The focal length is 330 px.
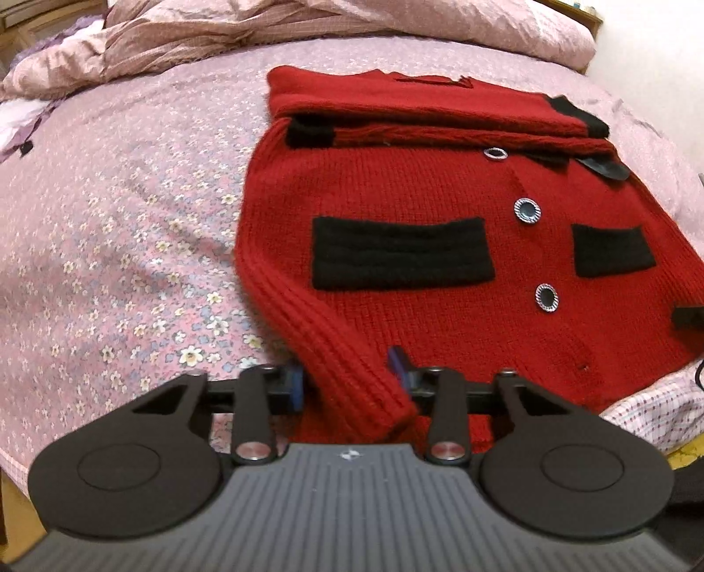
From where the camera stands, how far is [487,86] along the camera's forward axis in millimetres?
394

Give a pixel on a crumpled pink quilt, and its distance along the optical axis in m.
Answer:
(219, 31), 0.501 m

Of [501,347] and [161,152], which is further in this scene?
[161,152]

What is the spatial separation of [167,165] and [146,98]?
27.5 cm

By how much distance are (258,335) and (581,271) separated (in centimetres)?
24.2

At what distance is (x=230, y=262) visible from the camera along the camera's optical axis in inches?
7.44

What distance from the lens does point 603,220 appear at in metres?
0.233

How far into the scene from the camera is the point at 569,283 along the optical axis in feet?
0.707

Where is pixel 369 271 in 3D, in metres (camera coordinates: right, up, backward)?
(0.011, 0.003, -0.194)

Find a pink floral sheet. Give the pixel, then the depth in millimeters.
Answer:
(110, 242), 192 millimeters

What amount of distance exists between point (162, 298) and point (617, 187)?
42.3 centimetres

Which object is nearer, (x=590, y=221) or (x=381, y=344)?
(x=381, y=344)

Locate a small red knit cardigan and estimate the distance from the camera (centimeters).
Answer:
[418,198], 22.4 centimeters

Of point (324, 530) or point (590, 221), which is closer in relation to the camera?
point (324, 530)

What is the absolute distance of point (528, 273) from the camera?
0.699ft

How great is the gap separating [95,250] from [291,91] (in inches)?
9.09

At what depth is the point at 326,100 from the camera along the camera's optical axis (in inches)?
9.95

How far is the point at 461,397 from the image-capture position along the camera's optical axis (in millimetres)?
84

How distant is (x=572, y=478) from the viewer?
44 millimetres

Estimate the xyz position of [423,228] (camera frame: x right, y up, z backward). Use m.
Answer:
(0.046, 0.031, -0.208)
